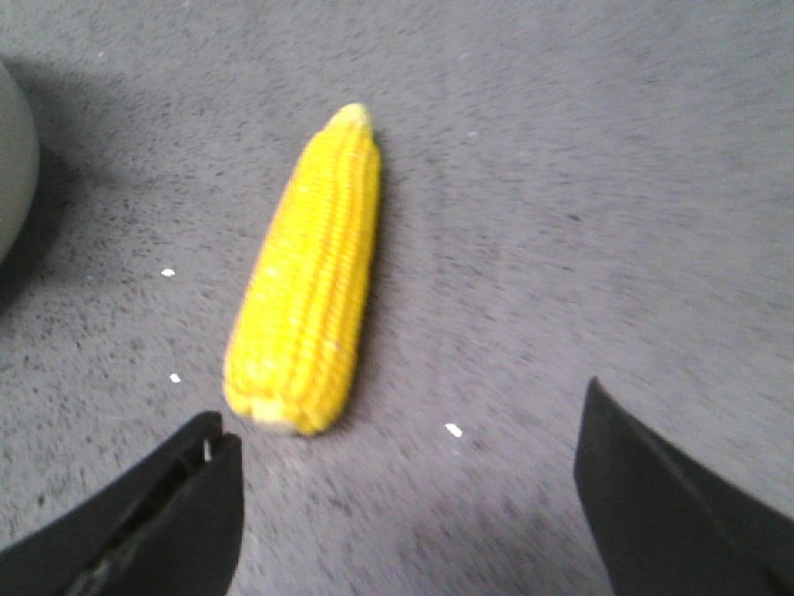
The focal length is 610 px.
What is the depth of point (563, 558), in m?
0.235
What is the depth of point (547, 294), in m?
0.299
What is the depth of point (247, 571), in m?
0.235
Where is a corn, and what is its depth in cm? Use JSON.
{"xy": [293, 342], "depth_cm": 23.6}
